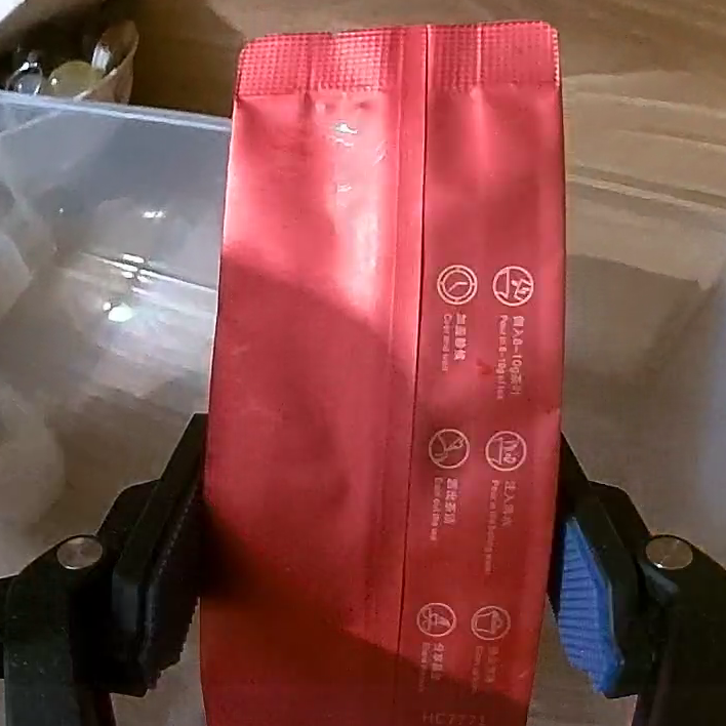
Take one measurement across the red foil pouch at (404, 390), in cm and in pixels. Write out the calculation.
True size ≈ 5.3 cm
Edge pixels: (212, 376), (560, 402)
Size in pixels = √((560 - 212)² + (402 - 376)²) = 349 px
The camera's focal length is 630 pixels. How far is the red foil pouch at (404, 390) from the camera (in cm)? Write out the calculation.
Distance = focal length · true size / size in pixels = 630 · 5.3 / 349 = 9.6 cm
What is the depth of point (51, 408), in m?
0.19
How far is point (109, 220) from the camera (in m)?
0.21
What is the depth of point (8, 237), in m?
0.22
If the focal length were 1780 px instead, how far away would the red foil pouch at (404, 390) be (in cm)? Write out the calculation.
Distance = focal length · true size / size in pixels = 1780 · 5.3 / 349 = 27.0 cm
